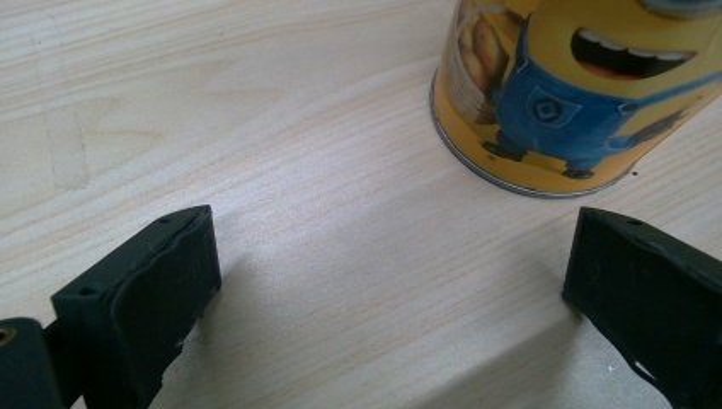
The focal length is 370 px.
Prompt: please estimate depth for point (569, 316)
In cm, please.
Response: ~9.5 centimetres

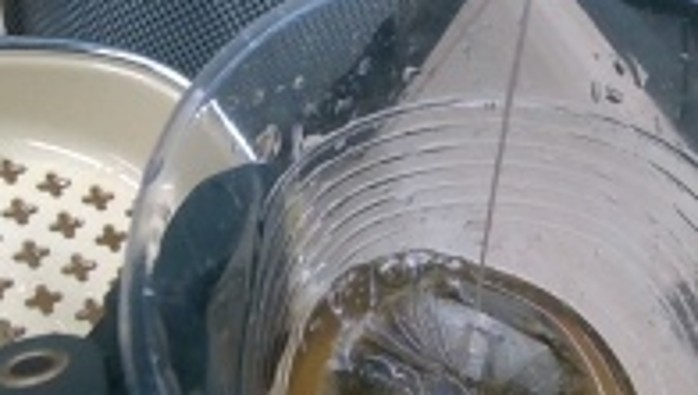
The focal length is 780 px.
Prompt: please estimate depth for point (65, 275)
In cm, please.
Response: ~19.6 centimetres

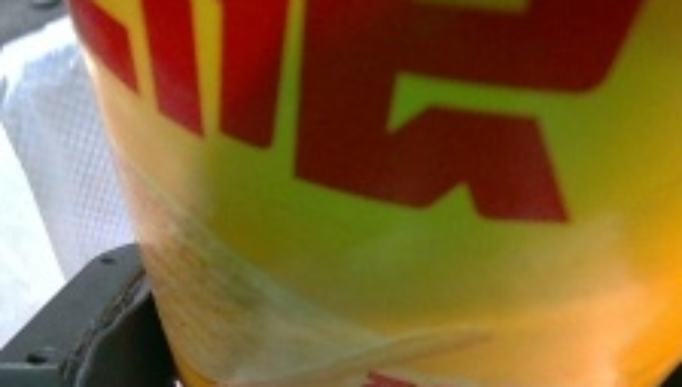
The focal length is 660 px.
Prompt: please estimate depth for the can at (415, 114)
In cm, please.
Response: ~4.1 centimetres

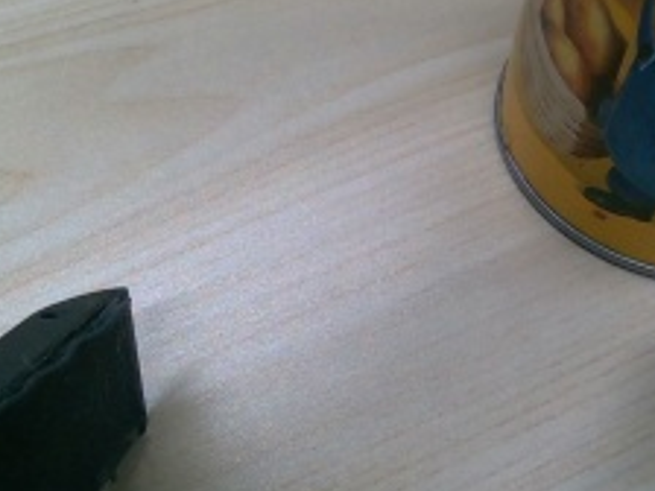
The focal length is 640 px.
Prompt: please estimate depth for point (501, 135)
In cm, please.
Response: ~12.0 centimetres

